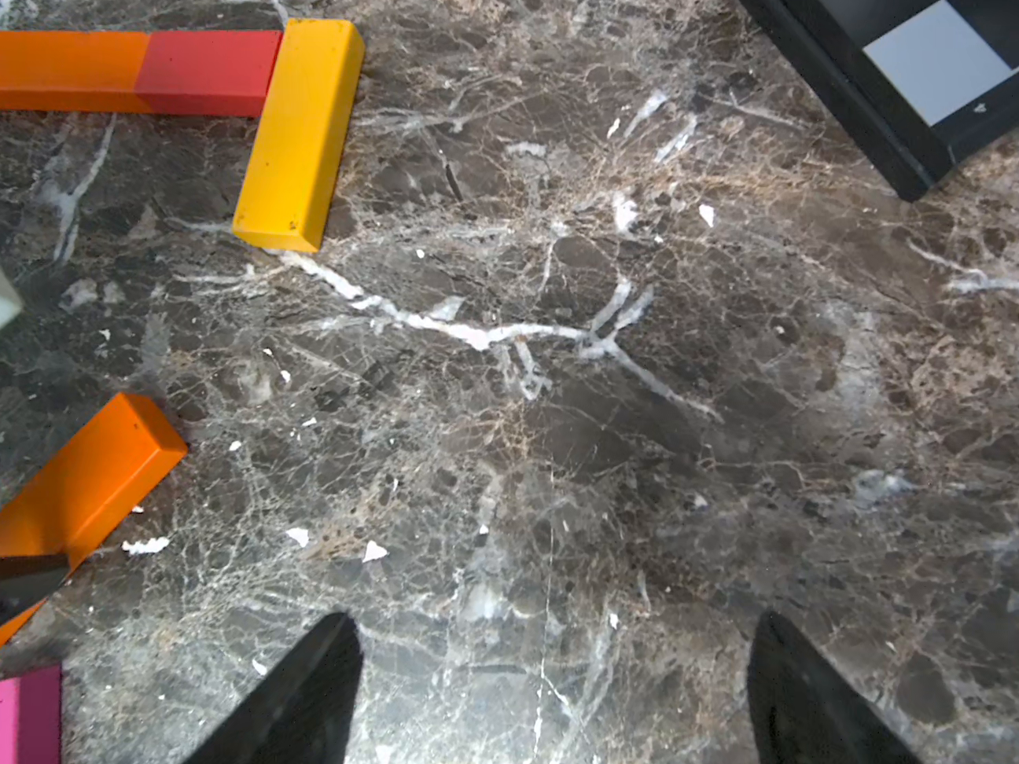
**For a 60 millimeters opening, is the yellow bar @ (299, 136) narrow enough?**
Yes

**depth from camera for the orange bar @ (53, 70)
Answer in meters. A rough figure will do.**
0.23

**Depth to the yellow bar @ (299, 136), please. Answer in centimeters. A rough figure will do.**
21

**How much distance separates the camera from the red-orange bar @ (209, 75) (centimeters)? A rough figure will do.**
22

